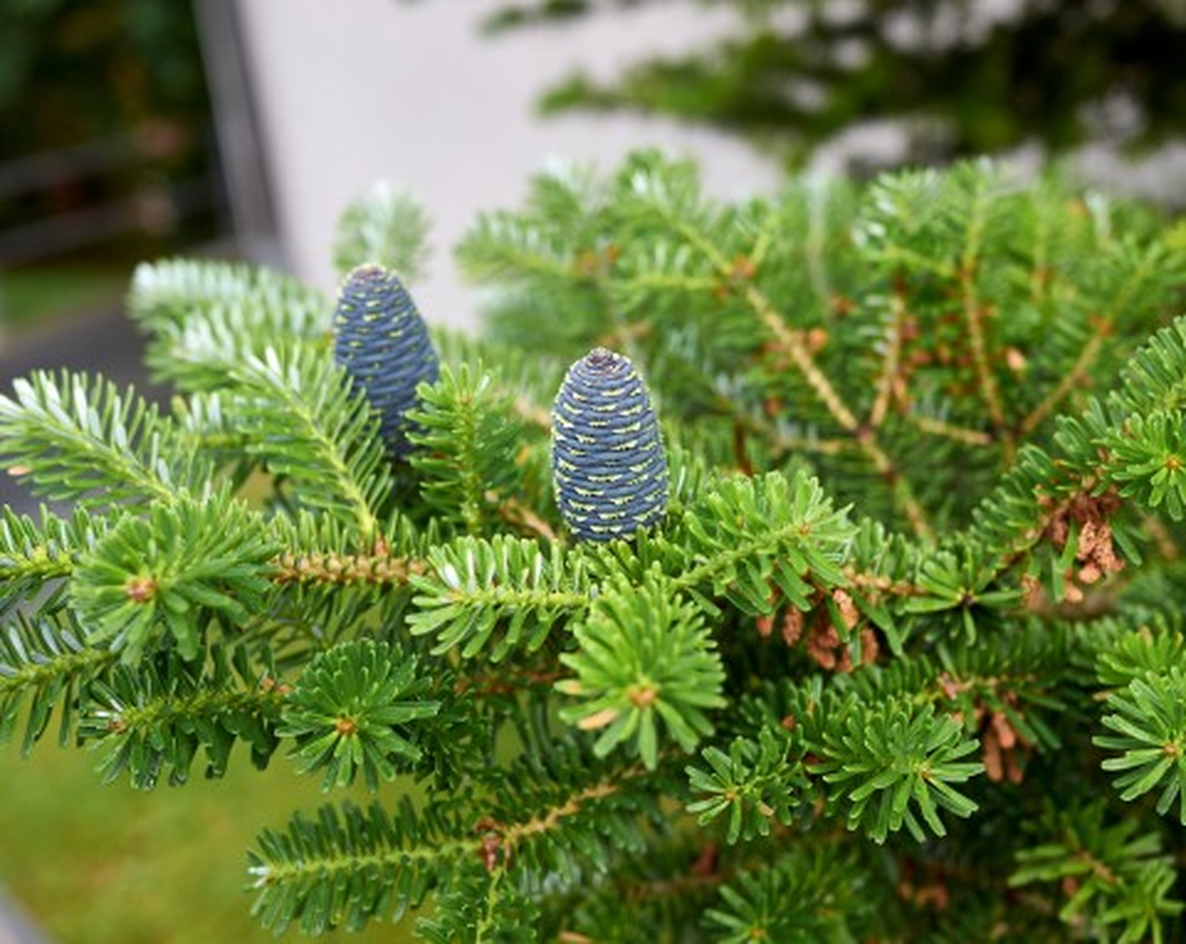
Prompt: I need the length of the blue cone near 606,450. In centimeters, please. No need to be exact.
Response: 5 cm.

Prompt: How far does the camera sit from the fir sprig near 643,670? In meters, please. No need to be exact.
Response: 0.43 m.

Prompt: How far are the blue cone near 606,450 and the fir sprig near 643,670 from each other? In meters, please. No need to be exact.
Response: 0.07 m.

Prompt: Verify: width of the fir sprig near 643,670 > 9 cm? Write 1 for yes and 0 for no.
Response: 0

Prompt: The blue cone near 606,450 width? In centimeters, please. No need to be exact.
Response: 3 cm.

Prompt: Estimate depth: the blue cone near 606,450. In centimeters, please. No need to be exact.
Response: 48 cm.

